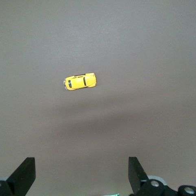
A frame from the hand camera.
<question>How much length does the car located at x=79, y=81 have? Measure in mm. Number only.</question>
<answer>108</answer>
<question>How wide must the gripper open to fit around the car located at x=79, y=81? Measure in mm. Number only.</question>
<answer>43</answer>
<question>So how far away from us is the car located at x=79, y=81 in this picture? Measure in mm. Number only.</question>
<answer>519</answer>
